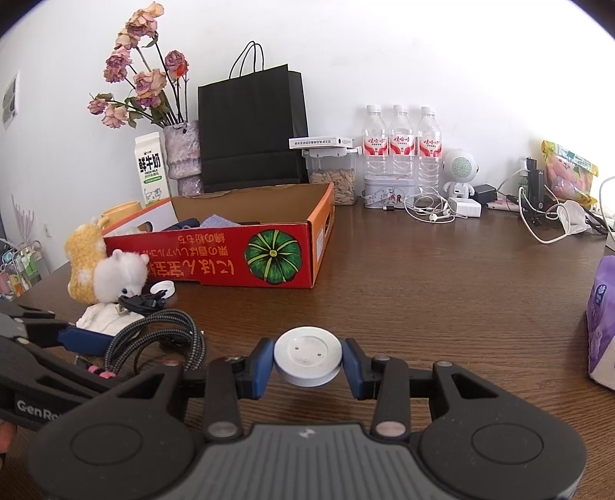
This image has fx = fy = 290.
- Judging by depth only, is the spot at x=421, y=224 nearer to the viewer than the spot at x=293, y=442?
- No.
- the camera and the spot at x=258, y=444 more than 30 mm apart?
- Yes.
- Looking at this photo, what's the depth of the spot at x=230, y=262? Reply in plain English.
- Around 295 mm.
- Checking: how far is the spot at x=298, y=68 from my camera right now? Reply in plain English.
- The depth is 573 mm.
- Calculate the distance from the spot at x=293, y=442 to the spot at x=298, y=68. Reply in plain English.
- I get 761 mm.
